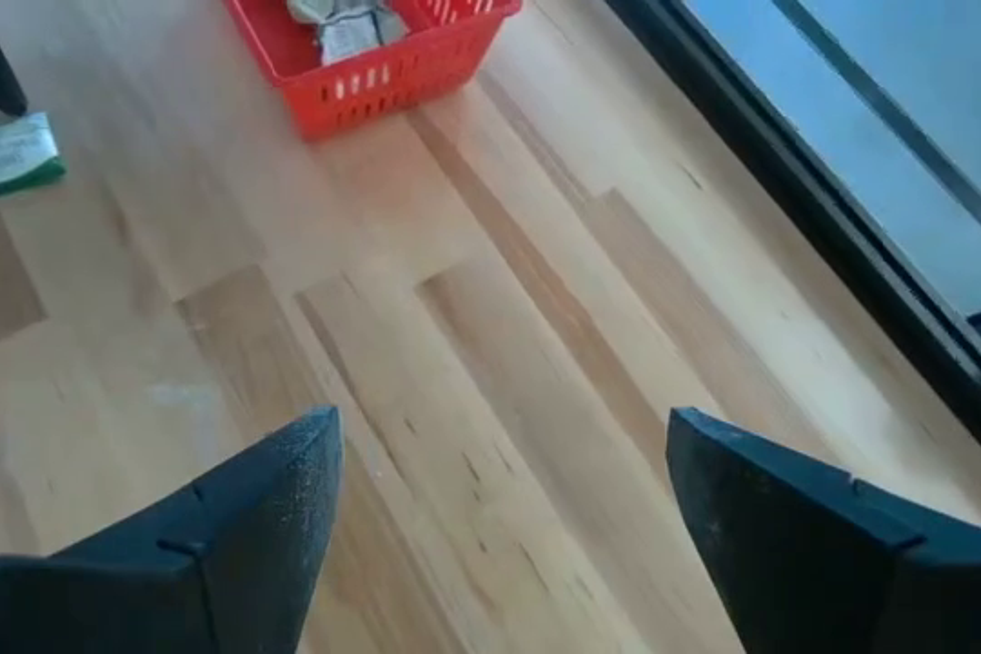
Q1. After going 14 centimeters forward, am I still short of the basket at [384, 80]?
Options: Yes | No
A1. Yes

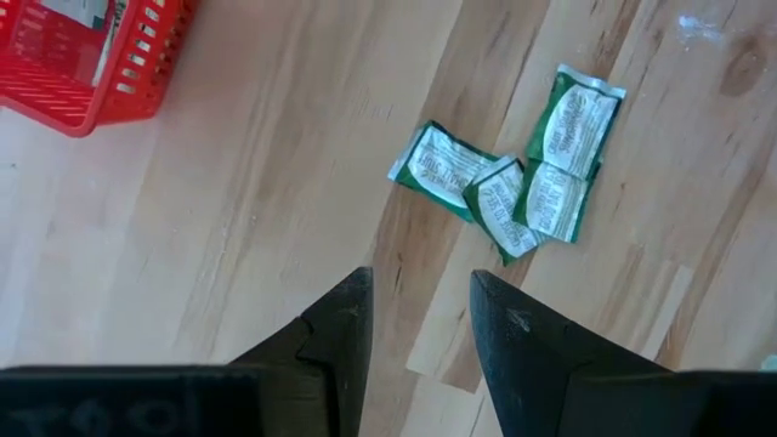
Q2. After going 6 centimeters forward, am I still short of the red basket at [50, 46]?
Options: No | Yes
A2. Yes

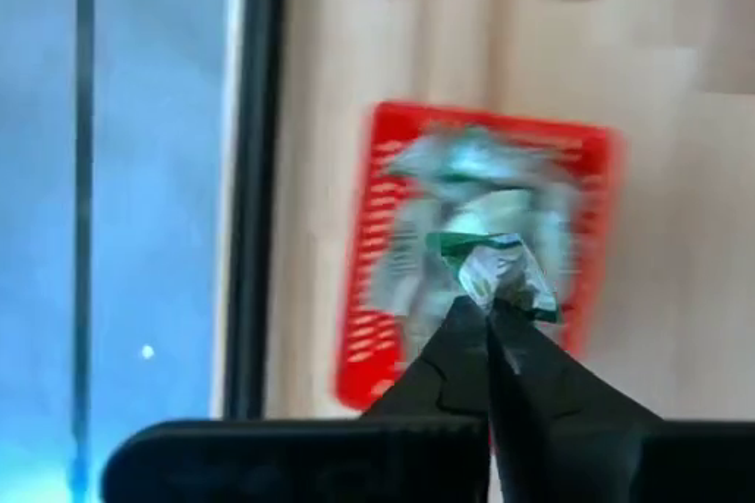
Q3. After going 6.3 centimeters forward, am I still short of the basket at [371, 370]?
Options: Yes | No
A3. Yes

